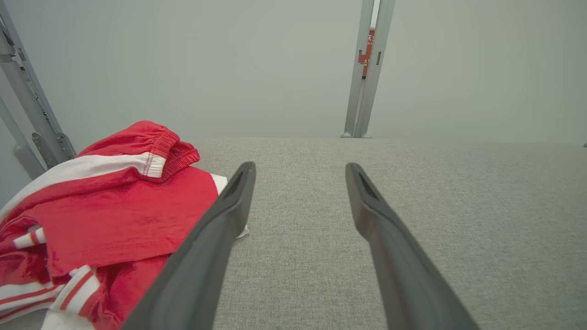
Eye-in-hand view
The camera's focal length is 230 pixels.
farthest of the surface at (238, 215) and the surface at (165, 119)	surface at (165, 119)
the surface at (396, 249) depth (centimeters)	6.5
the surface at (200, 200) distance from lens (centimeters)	23.6
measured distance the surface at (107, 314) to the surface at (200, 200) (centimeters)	11.7
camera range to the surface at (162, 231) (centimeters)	20.0
